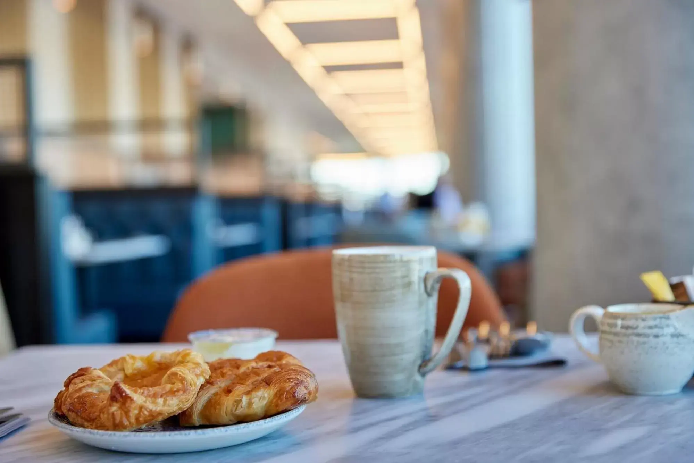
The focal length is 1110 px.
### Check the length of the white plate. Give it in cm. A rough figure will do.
18

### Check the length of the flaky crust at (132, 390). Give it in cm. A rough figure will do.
11

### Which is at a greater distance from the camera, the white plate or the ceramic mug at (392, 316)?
ceramic mug

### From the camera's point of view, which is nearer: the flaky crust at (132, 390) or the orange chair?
flaky crust

